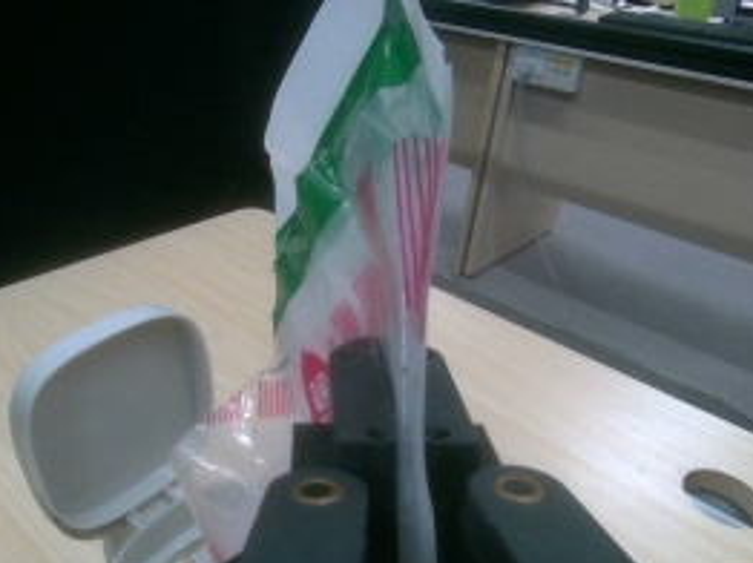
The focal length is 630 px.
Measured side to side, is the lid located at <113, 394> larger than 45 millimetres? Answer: Yes
